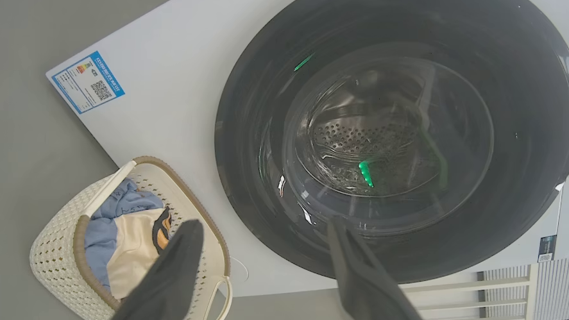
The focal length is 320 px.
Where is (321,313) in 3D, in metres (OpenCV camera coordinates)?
(0.160, 0.675, 1.403)

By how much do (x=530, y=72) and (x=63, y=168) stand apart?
0.648m

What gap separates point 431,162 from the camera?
507 millimetres

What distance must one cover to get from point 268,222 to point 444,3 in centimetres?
37.8

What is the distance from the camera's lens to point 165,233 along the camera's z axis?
1.699ft

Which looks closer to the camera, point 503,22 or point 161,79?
point 503,22

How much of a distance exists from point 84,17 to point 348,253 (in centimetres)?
71.3

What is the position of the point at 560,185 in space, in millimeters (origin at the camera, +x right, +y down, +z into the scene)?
(372, 35, 437)

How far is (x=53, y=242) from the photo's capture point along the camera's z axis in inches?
15.03

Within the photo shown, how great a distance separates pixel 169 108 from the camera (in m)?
0.474

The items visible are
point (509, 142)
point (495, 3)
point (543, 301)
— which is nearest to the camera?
point (495, 3)

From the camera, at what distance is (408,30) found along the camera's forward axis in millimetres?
363

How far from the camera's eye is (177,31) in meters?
0.412

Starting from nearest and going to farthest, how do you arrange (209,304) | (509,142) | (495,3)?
(495,3)
(509,142)
(209,304)

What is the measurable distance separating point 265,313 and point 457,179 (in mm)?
716

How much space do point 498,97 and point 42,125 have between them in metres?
0.638

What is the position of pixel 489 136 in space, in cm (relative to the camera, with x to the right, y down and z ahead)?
(27.5, -3.2, 44.1)

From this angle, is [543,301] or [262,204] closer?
[262,204]

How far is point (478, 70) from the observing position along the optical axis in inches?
15.35

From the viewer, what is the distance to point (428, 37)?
0.369m

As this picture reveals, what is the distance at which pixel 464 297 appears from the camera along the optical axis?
165.7cm

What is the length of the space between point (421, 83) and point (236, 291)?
22.38 inches

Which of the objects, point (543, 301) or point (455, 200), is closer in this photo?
point (455, 200)
